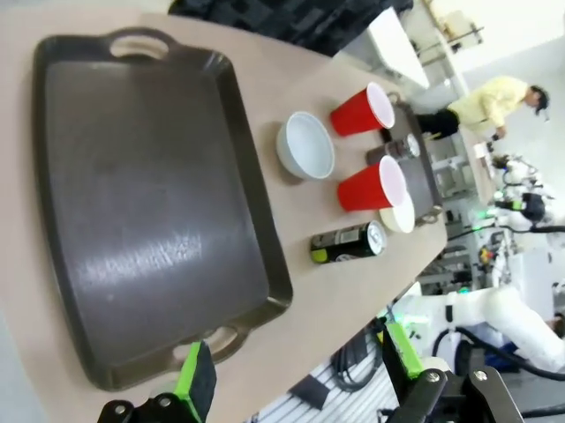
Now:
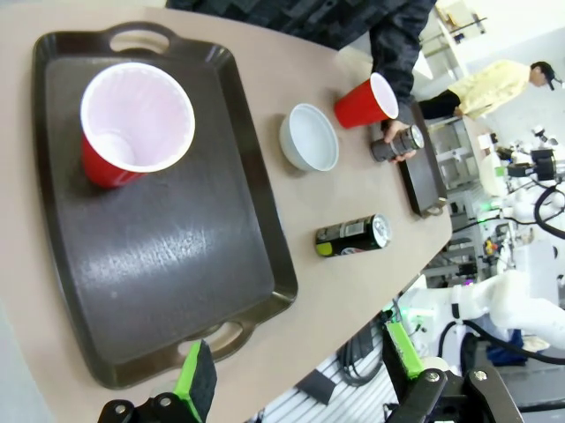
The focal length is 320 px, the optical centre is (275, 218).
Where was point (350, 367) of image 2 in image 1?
[344, 372]
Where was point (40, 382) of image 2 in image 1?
[36, 382]
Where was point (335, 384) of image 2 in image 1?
[328, 390]
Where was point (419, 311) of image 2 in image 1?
[414, 318]
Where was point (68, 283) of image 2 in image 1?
[65, 285]
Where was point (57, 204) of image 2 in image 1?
[56, 207]
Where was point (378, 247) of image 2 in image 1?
[372, 254]
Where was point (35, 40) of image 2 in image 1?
[37, 42]
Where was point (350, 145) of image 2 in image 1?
[346, 154]
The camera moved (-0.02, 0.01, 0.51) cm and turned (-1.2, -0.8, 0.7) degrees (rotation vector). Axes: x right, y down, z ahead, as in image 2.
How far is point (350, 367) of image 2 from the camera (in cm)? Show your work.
Same point in image 1: (344, 372)
Lens distortion: too large to triangulate
Depth ≈ 79.4 cm
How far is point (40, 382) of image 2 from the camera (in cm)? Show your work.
Same point in image 1: (36, 382)
Lens distortion: too large to triangulate
Depth ≈ 22.2 cm
